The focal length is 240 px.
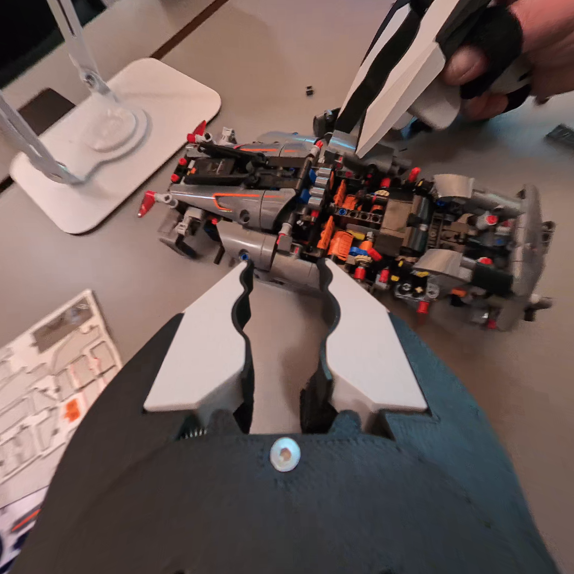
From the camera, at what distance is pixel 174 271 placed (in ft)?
0.723

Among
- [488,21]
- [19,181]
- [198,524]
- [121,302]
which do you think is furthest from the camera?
[19,181]

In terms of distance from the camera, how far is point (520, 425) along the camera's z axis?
0.155 metres

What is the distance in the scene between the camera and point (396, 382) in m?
0.067

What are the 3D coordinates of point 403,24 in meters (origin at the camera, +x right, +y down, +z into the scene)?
(0.079, -0.179, 0.164)

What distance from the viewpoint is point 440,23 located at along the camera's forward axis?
133 mm

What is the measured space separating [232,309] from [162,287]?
15.3 cm

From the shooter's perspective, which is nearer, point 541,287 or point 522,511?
point 522,511

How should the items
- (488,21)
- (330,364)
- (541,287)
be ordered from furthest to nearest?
(541,287), (488,21), (330,364)

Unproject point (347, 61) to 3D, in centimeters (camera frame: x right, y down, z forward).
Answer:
(6.8, -25.7, 27.3)

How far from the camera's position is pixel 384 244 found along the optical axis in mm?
161

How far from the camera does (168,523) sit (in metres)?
0.041

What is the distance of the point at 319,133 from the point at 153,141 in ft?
0.605

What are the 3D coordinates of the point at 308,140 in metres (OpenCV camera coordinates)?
(0.017, -0.112, 0.184)

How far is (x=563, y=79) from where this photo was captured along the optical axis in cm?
17.4

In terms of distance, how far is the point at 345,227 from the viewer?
18.3 cm

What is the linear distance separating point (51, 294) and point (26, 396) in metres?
0.088

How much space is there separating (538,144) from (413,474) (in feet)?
0.994

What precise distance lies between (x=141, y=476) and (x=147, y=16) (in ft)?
1.837

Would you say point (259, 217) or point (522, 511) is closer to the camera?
point (522, 511)

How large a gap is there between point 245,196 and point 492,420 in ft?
0.722

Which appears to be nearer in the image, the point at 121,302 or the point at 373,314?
the point at 373,314

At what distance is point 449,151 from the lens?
22.1 centimetres
